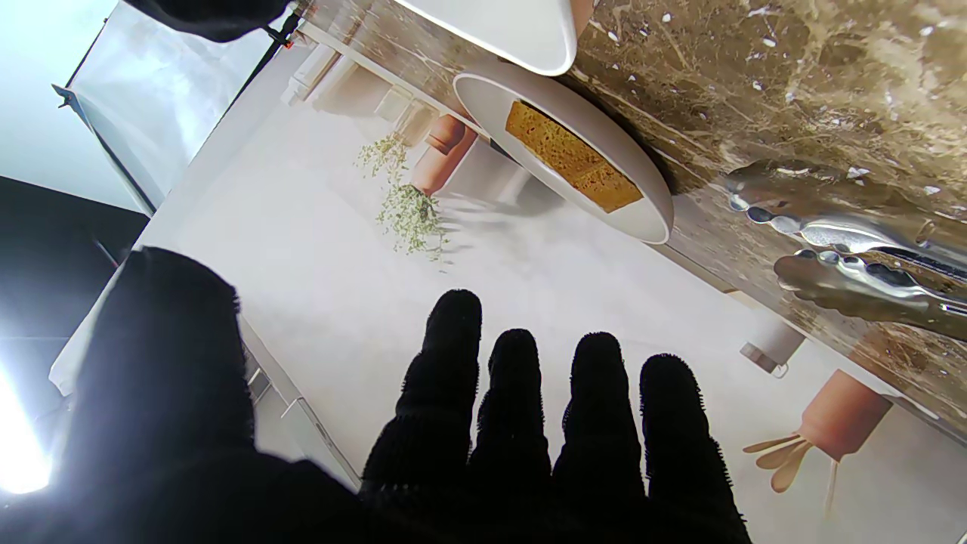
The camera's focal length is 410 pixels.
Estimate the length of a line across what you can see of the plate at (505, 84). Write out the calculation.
Actual span ≈ 20.0 cm
Edge pixels: (470, 70), (672, 222)
Span in the image = sqrt((672 - 470)^2 + (222 - 70)^2) = 253 px
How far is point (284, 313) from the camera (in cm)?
88.0
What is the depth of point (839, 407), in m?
0.520
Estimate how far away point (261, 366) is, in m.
0.875
